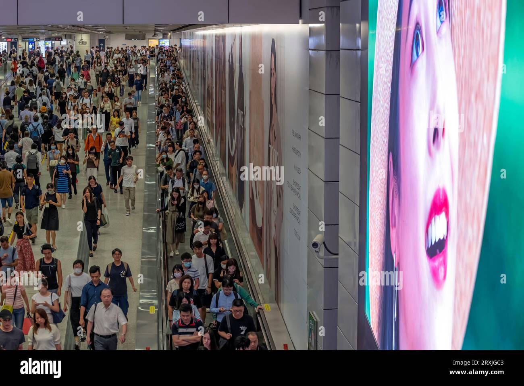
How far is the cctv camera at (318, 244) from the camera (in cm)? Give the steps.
Opposite edges: (321, 234), (314, 250)
Real size ≈ 18.8 cm
Size in the image = sqrt((321 - 314)^2 + (250 - 234)^2) = 17 px
Focal length ≈ 700 px
Depth = focal length * real size / size in the image = 700 * 18.8 / 17 = 774.1 cm
